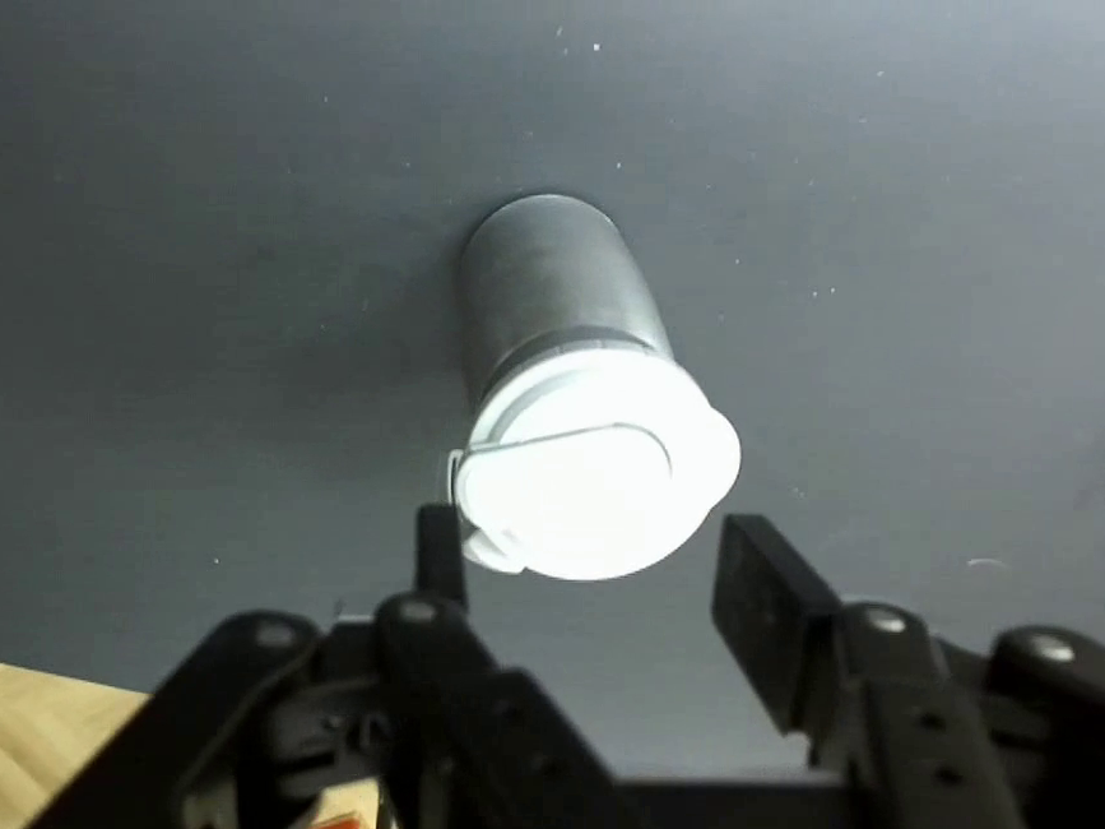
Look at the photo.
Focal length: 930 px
* **estimated depth of the lid located at <599, 461>:** 0.310 m
* **width of the lid located at <599, 461> in scene:** 0.091 m
